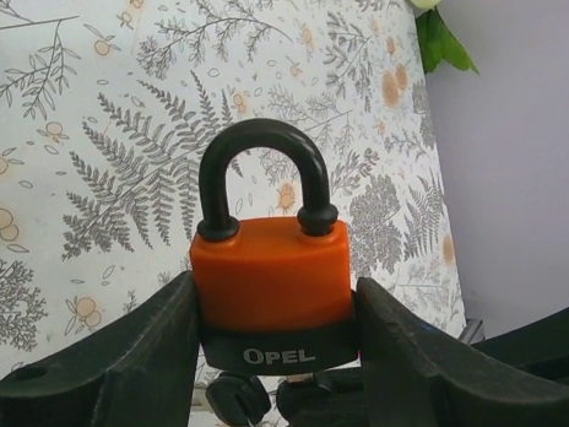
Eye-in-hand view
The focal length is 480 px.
1. Which of these is closer to the viewer: the point at (303,232) or the point at (459,286)? Format: JSON
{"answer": "point at (303,232)"}
2. what's the real distance the point at (459,286) to the point at (541,243)
In centimeters, please. Format: JSON
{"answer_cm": 12}
3. distance from camera to the point at (541,243), in centimeters? Format: JSON
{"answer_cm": 63}
